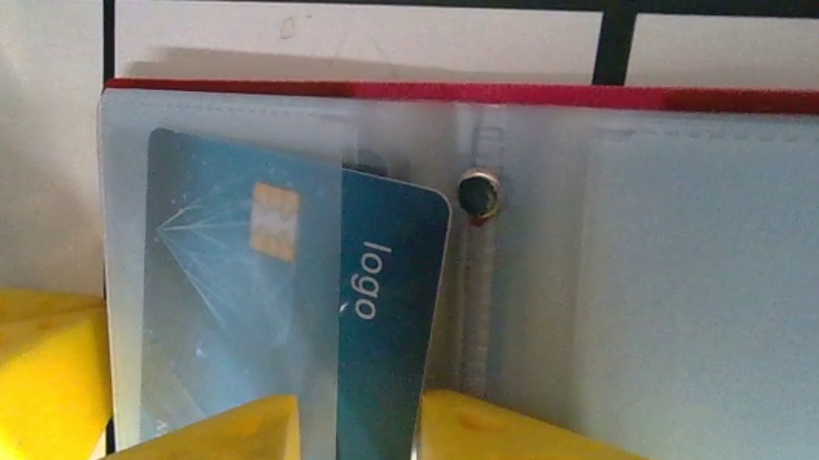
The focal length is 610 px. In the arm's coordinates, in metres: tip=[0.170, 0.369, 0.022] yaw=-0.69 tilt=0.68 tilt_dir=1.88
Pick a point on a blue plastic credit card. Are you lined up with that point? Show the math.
Blue plastic credit card: at (381, 290)
Spot straight below the gripper: (355, 427)
Gap right in the picture ≈ 0.007 m
Gap up in the picture ≈ 0.024 m
Picture right, in the arm's axes = (cos(yaw), sin(yaw)) = (cos(-0.69), sin(-0.69)) = (0.771, -0.637)
Picture up, in the arm's axes = (-sin(yaw), cos(yaw)) = (0.637, 0.771)
Move = gap right × picture right + gap up × picture up = 0.007 × (0.771, -0.637) + 0.024 × (0.637, 0.771) = (0.021, 0.014) m
Target = tip + move = (0.170, 0.369) + (0.021, 0.014) = (0.191, 0.383) m
Distance to move = √(0.021² + 0.014²) = 0.025 m
Lined up (within 0.02 m)? 0.025 ≥ 0.02, so no
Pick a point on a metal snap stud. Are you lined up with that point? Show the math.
Metal snap stud: at (477, 197)
Spot straight below the gripper: (355, 427)
Gap right in the picture ≈ 0.019 m
Gap up in the picture ≈ 0.037 m
Picture right, in the arm's axes = (cos(yaw), sin(yaw)) = (cos(-0.69), sin(-0.69)) = (0.771, -0.637)
Picture up, in the arm's axes = (-sin(yaw), cos(yaw)) = (0.637, 0.771)
Move = gap right × picture right + gap up × picture up = 0.019 × (0.771, -0.637) + 0.037 × (0.637, 0.771) = (0.038, 0.016) m
Target = tip + move = (0.170, 0.369) + (0.038, 0.016) = (0.208, 0.385) m
Distance to move = √(0.038² + 0.016²) = 0.041 m
Lined up (within 0.02 m)? 0.041 ≥ 0.02, so no
